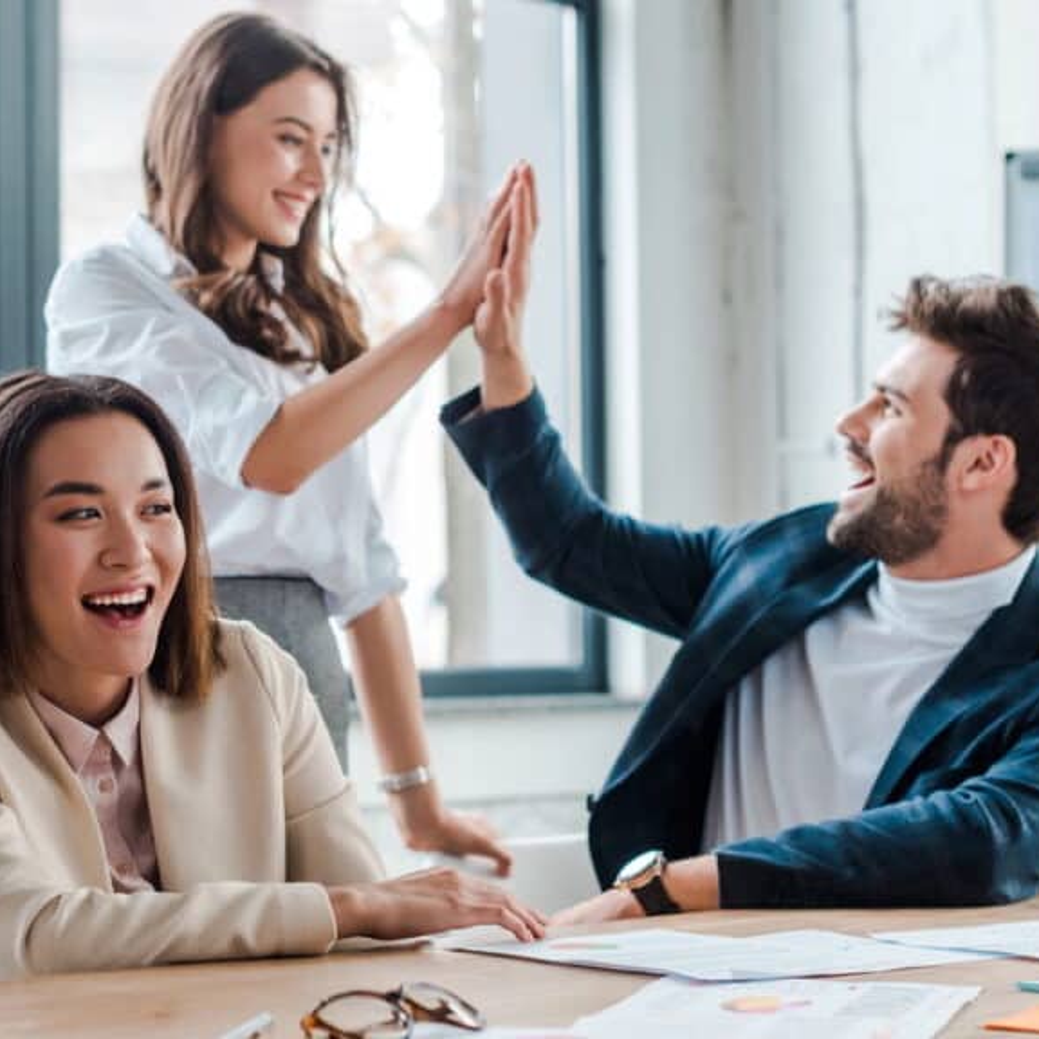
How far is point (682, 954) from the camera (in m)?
1.510
